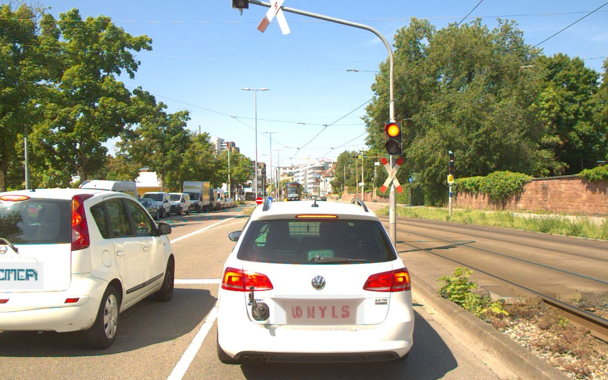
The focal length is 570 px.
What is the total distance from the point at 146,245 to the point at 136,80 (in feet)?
102

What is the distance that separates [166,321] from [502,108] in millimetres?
49485

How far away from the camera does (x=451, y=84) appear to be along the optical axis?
175 feet

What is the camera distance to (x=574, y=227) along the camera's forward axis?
17.4 m

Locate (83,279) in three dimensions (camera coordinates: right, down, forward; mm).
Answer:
(-2043, 792, 5270)

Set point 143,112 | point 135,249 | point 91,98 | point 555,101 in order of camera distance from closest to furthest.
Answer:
point 135,249
point 143,112
point 91,98
point 555,101

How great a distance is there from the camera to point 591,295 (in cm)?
797

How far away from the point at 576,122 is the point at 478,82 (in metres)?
35.8

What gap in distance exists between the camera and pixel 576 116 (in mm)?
78542

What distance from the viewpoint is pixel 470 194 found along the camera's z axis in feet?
153

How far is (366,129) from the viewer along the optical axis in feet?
201

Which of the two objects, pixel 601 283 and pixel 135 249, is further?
pixel 601 283

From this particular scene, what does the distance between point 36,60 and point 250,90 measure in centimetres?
2461

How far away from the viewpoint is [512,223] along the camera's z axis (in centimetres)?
2198

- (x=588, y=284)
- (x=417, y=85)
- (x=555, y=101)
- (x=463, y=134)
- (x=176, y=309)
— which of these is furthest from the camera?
(x=555, y=101)

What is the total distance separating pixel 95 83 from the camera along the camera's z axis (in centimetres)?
3289

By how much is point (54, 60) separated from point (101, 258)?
22.6 meters

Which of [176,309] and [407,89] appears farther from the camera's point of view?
[407,89]

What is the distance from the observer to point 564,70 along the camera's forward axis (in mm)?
78348

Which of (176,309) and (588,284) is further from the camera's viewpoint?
(588,284)

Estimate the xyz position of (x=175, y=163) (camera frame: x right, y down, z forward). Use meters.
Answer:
(-12.63, -2.49, 56.13)

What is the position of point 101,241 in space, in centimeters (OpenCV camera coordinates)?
(-199, 49, 559)

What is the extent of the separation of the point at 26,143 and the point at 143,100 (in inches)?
302
